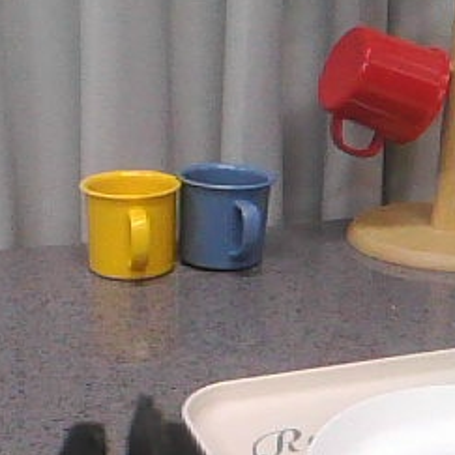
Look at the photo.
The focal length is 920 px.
the blue mug @ (x=225, y=197) grip opening:
6.7 centimeters
the yellow mug @ (x=128, y=203) grasp width:
6.5 centimeters
